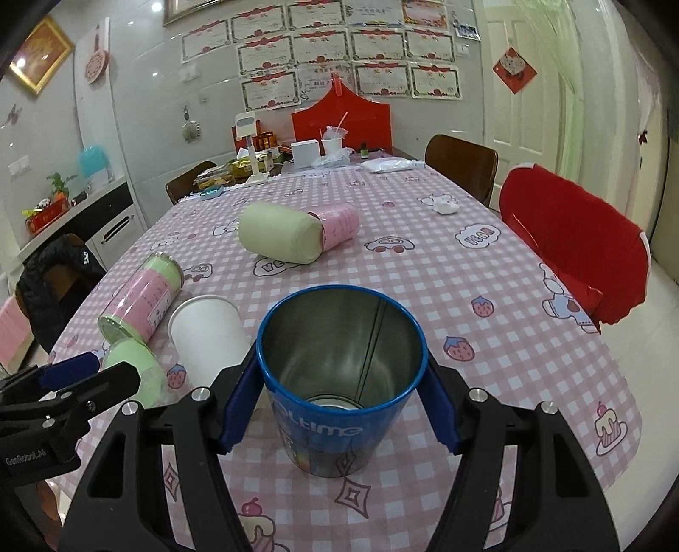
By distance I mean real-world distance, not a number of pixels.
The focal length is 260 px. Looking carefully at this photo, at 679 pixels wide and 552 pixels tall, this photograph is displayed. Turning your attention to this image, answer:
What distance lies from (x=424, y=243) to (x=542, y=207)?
0.374m

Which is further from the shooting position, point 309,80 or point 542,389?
point 309,80

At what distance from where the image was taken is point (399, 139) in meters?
1.168

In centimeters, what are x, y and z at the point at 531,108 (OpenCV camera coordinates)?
(152.3, -132.8, 128.5)

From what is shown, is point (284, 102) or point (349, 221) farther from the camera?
point (284, 102)

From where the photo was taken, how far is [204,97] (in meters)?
0.957

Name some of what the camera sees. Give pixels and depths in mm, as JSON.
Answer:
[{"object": "blue cup", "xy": [340, 382], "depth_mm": 145}]

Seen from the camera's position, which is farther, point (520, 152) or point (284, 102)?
point (520, 152)

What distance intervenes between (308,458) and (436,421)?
77mm

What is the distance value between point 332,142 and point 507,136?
180.3cm

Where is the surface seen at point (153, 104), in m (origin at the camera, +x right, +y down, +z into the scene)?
(-0.988, -0.936, 0.912)

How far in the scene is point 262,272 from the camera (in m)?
0.347

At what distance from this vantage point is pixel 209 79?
90.3cm

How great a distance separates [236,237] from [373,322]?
397 mm

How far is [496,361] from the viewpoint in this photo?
19.5 cm

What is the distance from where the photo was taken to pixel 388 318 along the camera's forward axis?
0.117 meters

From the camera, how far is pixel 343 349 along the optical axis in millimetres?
134

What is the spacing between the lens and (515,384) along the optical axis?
6.78 inches
